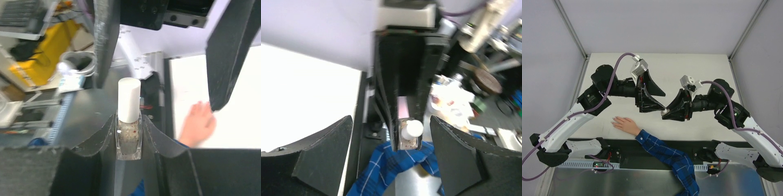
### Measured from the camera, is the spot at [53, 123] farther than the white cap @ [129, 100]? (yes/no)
yes

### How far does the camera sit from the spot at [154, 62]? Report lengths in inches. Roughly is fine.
31 in

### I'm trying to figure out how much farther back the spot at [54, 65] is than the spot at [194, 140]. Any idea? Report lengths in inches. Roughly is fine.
80 in

